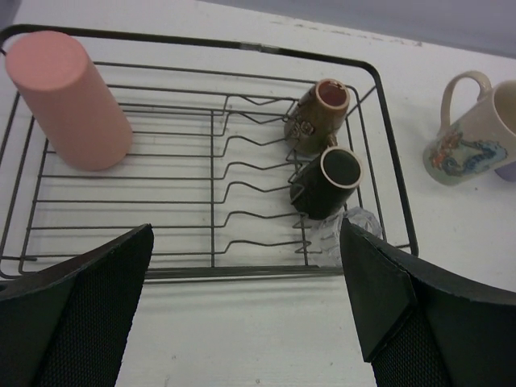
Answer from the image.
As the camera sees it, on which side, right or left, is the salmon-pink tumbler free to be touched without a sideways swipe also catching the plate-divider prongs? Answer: Left
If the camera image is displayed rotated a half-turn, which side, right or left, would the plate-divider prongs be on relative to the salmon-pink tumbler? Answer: Left
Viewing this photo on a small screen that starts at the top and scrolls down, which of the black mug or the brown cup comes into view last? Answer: The black mug
